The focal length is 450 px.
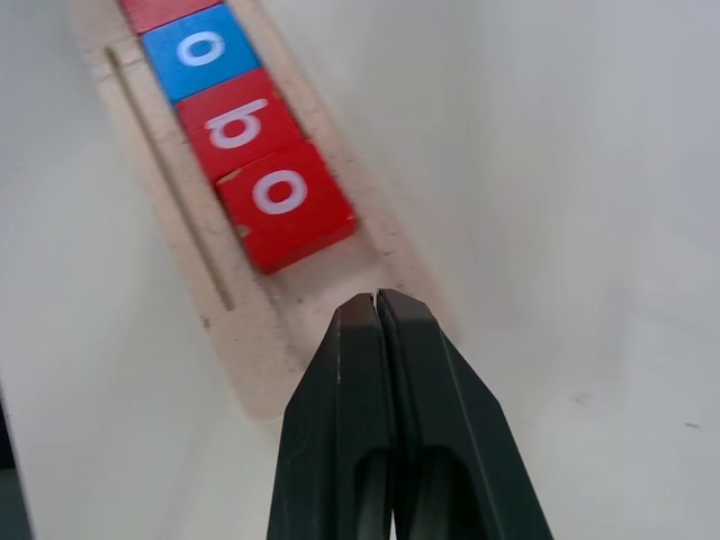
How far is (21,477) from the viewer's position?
120 mm

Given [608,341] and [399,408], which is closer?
[399,408]

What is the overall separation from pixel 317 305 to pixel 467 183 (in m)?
0.059

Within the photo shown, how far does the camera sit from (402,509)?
6.3cm

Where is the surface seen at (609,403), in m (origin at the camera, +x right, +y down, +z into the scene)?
(0.066, 0.034, 0.114)

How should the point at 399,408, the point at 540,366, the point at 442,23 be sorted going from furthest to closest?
the point at 442,23, the point at 540,366, the point at 399,408

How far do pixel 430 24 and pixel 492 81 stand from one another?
32 mm

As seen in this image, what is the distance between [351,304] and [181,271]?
0.193ft

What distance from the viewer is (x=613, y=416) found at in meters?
0.113

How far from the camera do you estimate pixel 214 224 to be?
0.412 ft

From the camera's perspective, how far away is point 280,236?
123 mm

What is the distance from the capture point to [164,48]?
5.60 inches

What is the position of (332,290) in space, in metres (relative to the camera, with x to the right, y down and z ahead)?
(-0.006, 0.006, 0.124)

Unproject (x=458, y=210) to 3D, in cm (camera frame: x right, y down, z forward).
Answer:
(3.1, -1.7, 13.2)

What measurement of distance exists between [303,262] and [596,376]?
0.084 meters

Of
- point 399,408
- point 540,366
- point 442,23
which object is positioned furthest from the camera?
point 442,23

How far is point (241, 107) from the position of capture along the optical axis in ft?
0.440

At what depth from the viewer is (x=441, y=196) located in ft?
0.437

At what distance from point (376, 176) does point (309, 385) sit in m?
0.080

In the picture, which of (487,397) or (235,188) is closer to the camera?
(487,397)

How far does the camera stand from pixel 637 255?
12.7 centimetres

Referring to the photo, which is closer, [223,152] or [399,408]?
[399,408]

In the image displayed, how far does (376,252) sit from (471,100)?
2.55 inches
